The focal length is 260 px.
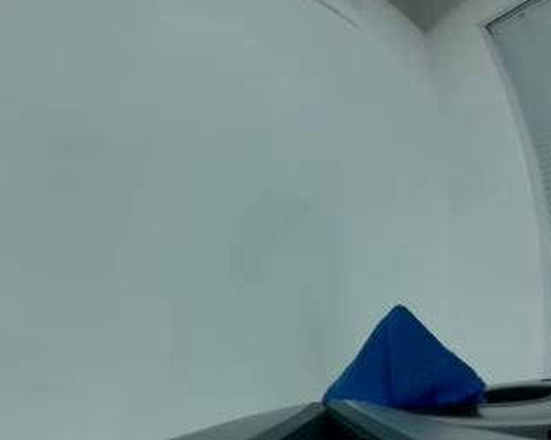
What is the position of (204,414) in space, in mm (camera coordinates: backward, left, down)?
(-297, 109, 256)

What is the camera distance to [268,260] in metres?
0.42

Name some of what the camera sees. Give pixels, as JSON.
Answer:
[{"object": "white wall", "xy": [86, 176]}]

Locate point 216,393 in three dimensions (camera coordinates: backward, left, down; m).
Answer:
(-0.315, 0.091, 0.234)

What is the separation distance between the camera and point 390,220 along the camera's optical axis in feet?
1.89

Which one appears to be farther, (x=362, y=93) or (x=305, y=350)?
(x=362, y=93)

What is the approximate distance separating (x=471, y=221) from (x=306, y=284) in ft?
1.88

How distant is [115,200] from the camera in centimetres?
35.4

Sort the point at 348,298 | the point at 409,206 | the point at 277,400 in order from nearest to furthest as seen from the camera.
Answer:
the point at 277,400 < the point at 348,298 < the point at 409,206

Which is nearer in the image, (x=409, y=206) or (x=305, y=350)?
(x=305, y=350)

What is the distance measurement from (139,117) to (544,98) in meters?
1.03

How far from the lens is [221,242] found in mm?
401

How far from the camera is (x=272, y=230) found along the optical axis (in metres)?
0.44

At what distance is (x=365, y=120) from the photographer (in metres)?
0.65

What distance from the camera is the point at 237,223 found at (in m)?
0.42

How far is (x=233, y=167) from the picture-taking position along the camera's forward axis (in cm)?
45.0

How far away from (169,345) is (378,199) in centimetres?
50.7

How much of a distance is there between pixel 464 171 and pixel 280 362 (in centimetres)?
79.9
